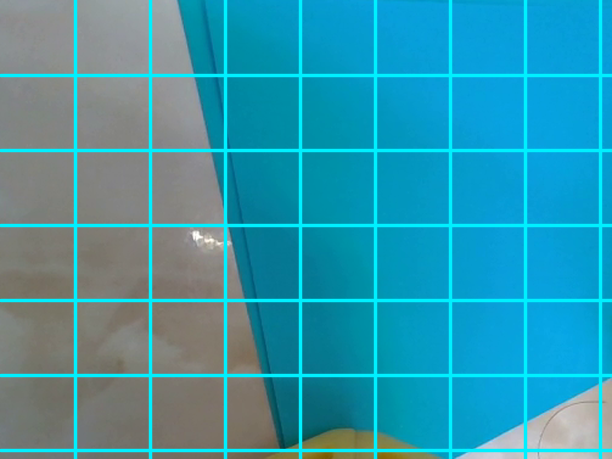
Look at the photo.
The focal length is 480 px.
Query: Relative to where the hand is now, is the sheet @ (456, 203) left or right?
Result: Right.
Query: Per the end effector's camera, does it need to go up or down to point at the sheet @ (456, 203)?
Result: Up.
